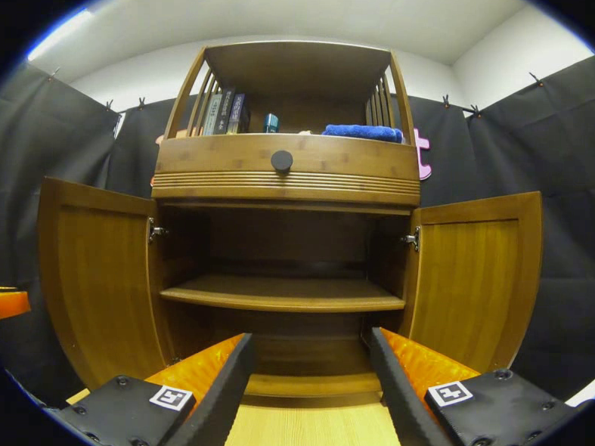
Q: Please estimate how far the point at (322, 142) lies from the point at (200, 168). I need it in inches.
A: 10.2 in
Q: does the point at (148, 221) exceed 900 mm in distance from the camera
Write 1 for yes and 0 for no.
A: 0
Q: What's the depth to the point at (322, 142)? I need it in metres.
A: 0.484 m
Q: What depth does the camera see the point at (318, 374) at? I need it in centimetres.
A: 61.9 cm
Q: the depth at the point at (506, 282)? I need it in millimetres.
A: 224 mm
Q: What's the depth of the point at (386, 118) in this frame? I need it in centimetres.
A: 69.9 cm
